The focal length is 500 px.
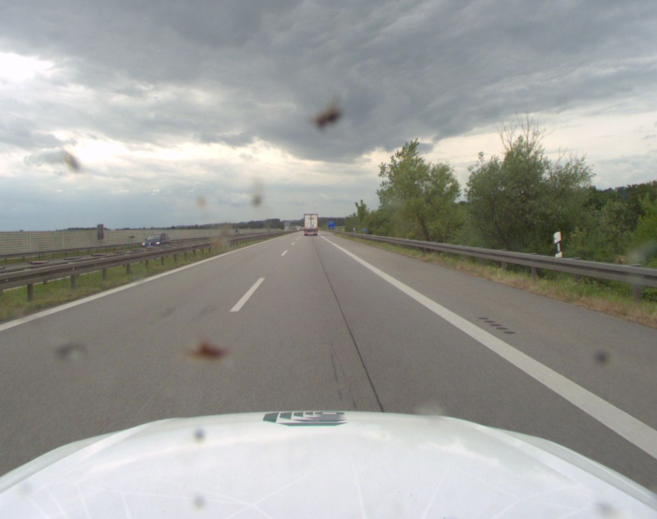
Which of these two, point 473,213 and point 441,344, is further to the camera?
point 473,213

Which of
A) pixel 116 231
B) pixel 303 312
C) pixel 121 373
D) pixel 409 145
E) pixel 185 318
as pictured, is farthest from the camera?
pixel 116 231

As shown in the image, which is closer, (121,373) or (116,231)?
(121,373)

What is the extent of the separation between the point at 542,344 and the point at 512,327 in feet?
3.19

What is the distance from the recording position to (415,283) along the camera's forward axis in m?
13.2

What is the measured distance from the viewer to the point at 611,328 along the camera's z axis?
7.24 metres

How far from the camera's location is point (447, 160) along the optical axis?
37982 mm

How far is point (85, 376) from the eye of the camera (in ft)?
16.8

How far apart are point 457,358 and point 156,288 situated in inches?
351

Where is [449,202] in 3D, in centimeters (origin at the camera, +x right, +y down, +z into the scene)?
(876, -421, 3713)

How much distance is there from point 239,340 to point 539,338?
3886 mm

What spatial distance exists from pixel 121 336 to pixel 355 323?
347 centimetres

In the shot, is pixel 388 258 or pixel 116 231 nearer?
pixel 388 258

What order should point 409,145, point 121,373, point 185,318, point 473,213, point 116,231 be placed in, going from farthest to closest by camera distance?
point 116,231, point 409,145, point 473,213, point 185,318, point 121,373

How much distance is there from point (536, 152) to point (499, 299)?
48.0 feet

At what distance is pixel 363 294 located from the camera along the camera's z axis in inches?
436

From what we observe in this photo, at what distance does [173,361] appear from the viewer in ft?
18.5

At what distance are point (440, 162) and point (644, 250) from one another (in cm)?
2374

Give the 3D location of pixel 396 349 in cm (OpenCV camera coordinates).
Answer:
(80, 105, 618)

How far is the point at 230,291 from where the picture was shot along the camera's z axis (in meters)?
11.8

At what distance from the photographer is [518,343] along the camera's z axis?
6462 millimetres

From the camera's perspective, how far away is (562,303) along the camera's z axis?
9550 mm

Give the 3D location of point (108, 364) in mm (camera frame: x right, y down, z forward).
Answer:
(-2481, 1147, 5518)
